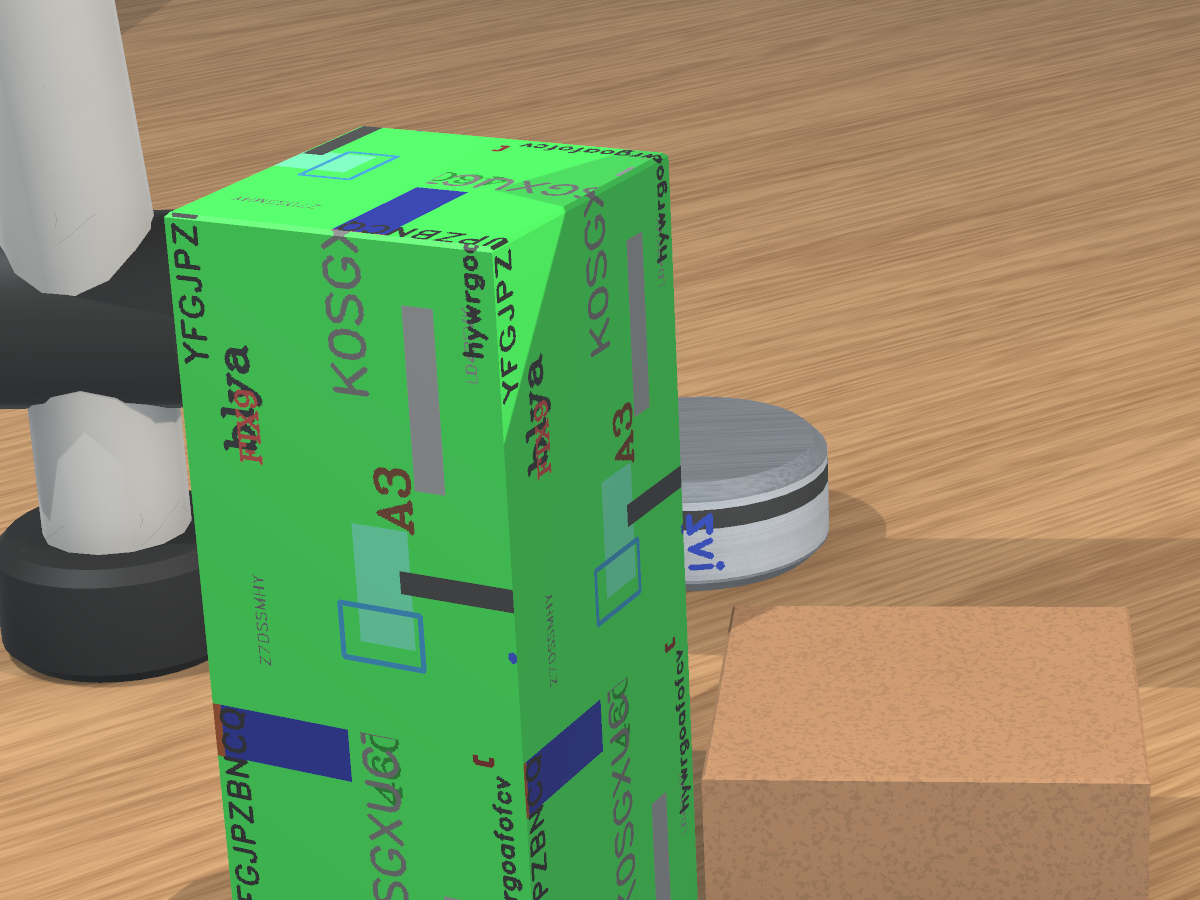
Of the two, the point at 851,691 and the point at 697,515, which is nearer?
the point at 851,691

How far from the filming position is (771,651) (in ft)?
2.378

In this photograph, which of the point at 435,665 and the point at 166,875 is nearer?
the point at 435,665

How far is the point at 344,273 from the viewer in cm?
52.4

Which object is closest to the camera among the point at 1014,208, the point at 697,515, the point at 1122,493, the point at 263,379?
the point at 263,379

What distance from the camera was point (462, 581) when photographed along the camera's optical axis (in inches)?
21.03

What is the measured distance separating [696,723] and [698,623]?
0.068 metres

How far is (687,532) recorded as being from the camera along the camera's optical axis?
0.893 metres

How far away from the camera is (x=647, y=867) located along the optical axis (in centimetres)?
59.4

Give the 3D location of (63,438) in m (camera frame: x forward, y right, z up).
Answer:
(0.850, -0.152, 0.003)

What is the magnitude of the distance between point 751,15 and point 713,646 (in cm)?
85.1

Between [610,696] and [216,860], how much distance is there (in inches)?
8.61

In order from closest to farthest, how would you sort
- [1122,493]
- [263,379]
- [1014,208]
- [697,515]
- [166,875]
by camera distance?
[263,379] → [166,875] → [697,515] → [1122,493] → [1014,208]

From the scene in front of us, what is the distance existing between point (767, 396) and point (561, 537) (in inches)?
20.80

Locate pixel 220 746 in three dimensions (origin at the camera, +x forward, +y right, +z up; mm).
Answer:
(575, -73, -57)

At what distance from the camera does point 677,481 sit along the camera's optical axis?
584mm

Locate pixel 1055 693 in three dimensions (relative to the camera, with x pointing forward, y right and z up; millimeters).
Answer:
(695, 105, -56)

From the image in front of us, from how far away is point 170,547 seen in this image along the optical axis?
863mm

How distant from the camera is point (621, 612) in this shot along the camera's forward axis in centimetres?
56.9

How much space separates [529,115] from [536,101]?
0.028 meters

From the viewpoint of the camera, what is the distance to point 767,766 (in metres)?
0.667

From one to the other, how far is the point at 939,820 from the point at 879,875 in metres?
0.019
